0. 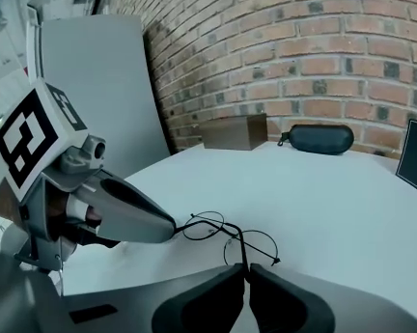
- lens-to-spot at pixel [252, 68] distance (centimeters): 43.1
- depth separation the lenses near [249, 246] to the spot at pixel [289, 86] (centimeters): 23.2
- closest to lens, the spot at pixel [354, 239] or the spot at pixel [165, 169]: spot at pixel [354, 239]
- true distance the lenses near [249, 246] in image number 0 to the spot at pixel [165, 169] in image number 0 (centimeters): 36.8
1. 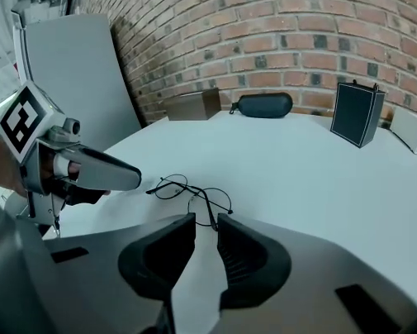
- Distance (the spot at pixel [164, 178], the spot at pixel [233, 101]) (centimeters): 39.6
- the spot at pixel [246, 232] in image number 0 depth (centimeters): 16.0
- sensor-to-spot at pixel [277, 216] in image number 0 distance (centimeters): 16.6
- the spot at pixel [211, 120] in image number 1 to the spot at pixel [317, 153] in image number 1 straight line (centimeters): 32.2
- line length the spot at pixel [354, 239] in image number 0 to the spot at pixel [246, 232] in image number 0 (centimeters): 12.9
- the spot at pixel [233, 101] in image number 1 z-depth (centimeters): 44.0
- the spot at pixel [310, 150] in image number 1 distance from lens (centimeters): 20.0
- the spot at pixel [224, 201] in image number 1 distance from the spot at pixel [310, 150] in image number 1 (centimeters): 18.9
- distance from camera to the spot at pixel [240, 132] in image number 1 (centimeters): 30.4
